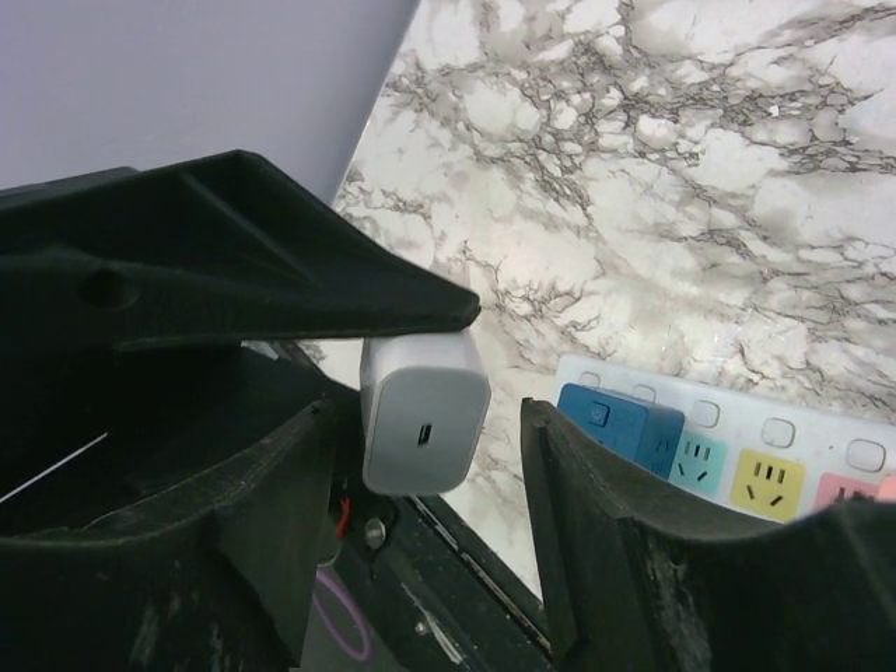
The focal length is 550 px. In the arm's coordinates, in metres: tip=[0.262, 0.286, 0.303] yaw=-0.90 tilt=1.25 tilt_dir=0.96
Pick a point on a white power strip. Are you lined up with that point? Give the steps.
White power strip: pixel (773, 461)
Going straight down, the gripper lands at: (430, 411)
Gap right in the image ≈ 0.028 m
Gap up in the image ≈ -0.006 m
Image right, in the arm's axes = (cos(yaw), sin(yaw)) = (cos(-0.90), sin(-0.90)) = (0.622, -0.783)
Image up, in the arm's axes = (-sin(yaw), cos(yaw)) = (0.783, 0.622)
Move = gap right · image right + gap up · image up = 0.028 · (0.622, -0.783) + (-0.006) · (0.783, 0.622) = (0.013, -0.026) m
Goal = tip + move = (0.262, 0.286) + (0.013, -0.026) = (0.275, 0.260) m
Length of the move = √(0.013² + (-0.026)²) = 0.029 m
Lined up (within 0.02 m)? 0.029 ≥ 0.02, so no
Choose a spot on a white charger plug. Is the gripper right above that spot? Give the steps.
White charger plug: pixel (424, 381)
Going straight down, the gripper lands at: (430, 411)
Gap right in the image ≈ 0.017 m
Gap up in the image ≈ 0.003 m
Image right, in the arm's axes = (cos(yaw), sin(yaw)) = (cos(-0.90), sin(-0.90)) = (0.622, -0.783)
Image up, in the arm's axes = (-sin(yaw), cos(yaw)) = (0.783, 0.622)
Move = gap right · image right + gap up · image up = 0.017 · (0.622, -0.783) + 0.003 · (0.783, 0.622) = (0.013, -0.011) m
Goal = tip + move = (0.262, 0.286) + (0.013, -0.011) = (0.275, 0.275) m
Length of the move = √(0.013² + (-0.011)²) = 0.017 m
Lined up (within 0.02 m)? 0.017 < 0.02, so yes
